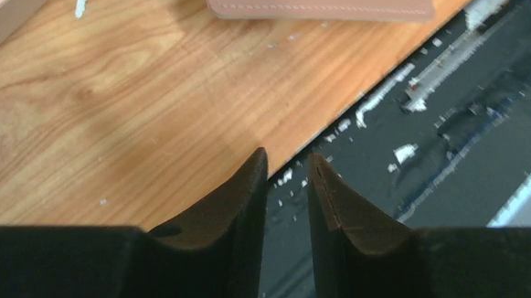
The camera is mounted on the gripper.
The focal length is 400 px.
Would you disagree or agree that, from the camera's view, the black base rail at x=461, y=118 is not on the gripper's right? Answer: disagree
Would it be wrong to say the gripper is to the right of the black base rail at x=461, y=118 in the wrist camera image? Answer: yes
